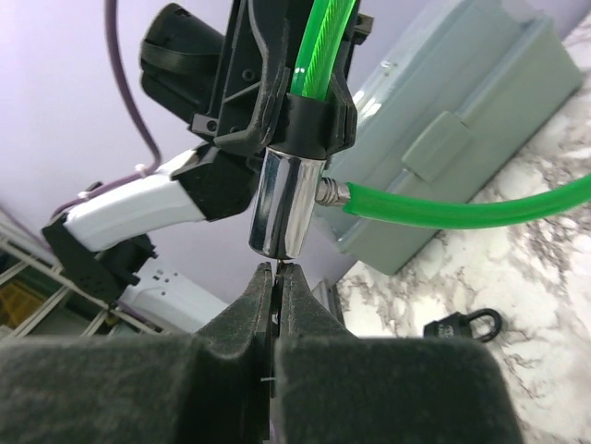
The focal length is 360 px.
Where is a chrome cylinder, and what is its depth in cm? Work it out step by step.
Position in the image: (290, 178)
Endpoints: (272, 257), (295, 156)
Apparent size = sqrt((295 - 272)^2 + (257 - 156)^2) = 104 px
Real size ≈ 3.8 cm
Depth = focal length * real size / apparent size = 360 * 3.8 / 104 = 13.2 cm
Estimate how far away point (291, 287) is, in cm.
11.3
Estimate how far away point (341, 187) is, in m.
0.14
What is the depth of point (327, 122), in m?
0.12
